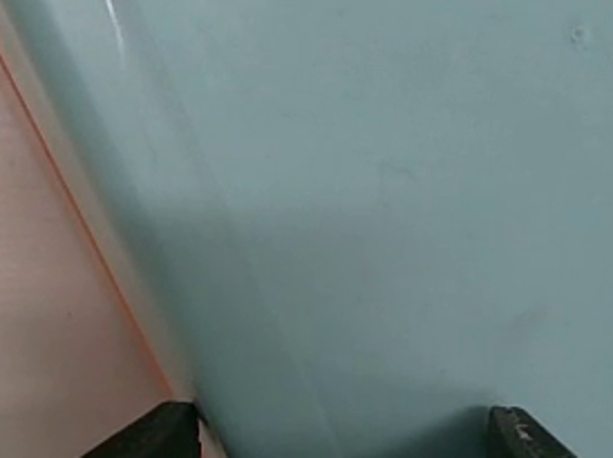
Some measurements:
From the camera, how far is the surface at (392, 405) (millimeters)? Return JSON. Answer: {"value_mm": 138}
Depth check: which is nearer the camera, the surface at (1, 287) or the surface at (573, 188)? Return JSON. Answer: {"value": "surface at (573, 188)"}
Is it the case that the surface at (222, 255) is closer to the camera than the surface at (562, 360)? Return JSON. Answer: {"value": true}
